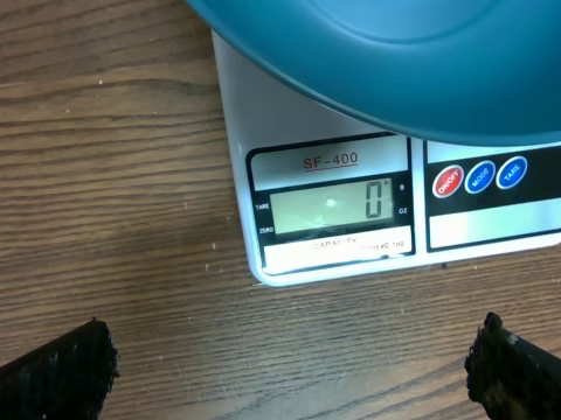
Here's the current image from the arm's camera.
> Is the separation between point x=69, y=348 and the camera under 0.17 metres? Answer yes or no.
yes
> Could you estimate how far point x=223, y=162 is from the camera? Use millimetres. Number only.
175
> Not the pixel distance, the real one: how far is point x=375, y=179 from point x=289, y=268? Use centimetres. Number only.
5.4
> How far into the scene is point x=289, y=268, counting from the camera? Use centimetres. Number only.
16.7
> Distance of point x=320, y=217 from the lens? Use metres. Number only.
0.162
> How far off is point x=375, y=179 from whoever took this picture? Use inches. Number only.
6.2
